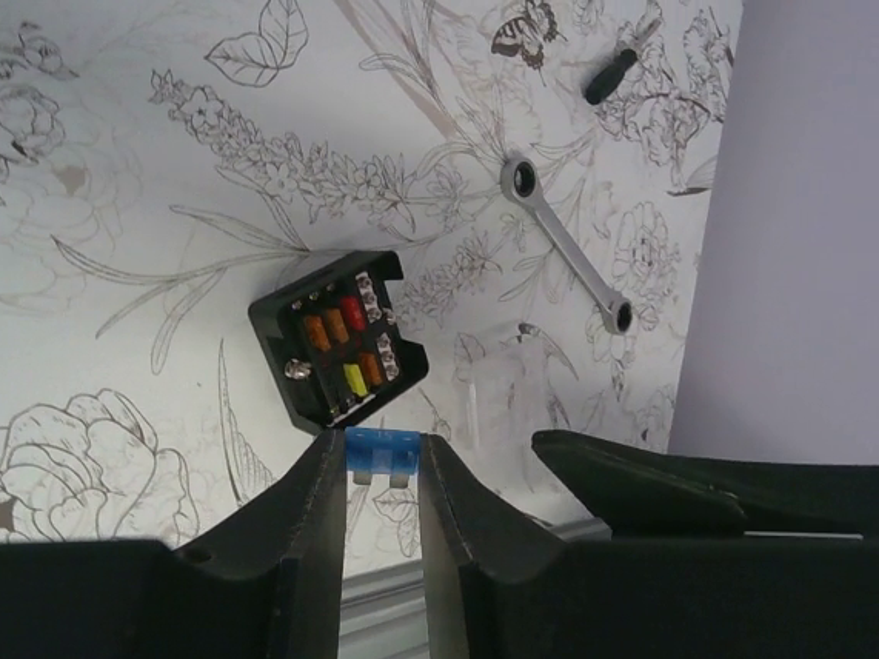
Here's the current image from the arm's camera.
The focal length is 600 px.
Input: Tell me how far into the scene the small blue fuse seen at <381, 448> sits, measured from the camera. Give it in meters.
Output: Approx. 0.145 meters.
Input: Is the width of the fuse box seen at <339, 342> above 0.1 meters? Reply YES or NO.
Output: NO.
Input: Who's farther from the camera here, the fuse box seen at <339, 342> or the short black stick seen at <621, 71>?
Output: The short black stick.
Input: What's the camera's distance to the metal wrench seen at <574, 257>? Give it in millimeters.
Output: Approx. 518 millimeters.
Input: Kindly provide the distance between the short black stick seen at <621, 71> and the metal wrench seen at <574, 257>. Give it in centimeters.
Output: Approx. 16.0 centimeters.
